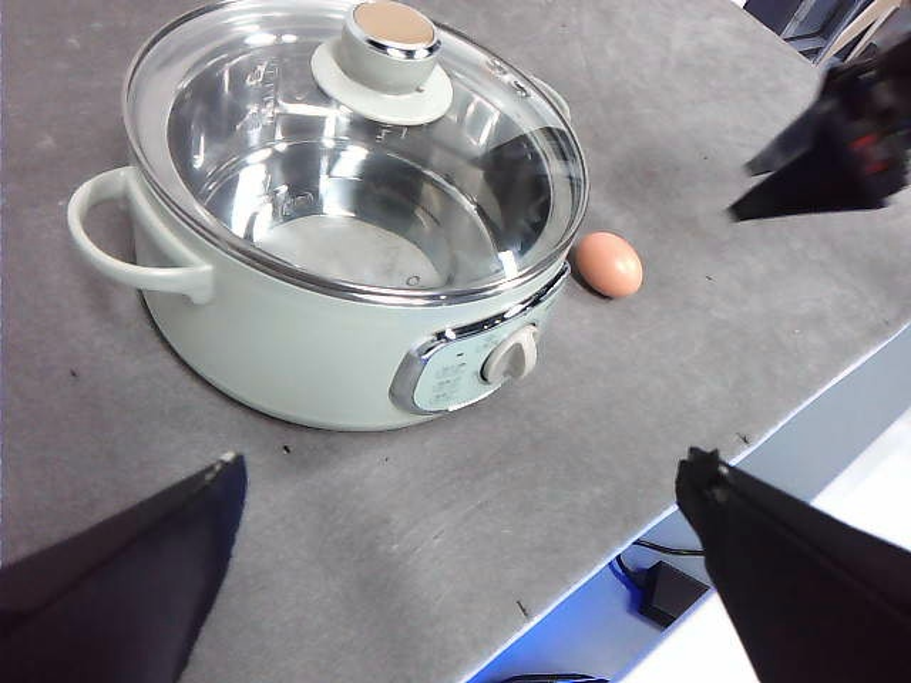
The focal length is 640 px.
<question>How far laterally do the gripper fingers have to travel to be aligned with the pot near (286, 335) (cm)?</question>
<answer>8.2 cm left</answer>
<question>How deep is the egg near (609, 262) relative to the fingertips, in the gripper's pointing direction (cm)?</question>
<answer>Roughly 37.6 cm</answer>
<question>What's the remaining forward stroke to the pot near (286, 335) (cm)?</question>
<answer>Roughly 16.4 cm</answer>
<question>pointing line of jaws within 5 cm of the egg near (609, 262)</question>
<answer>Nope</answer>
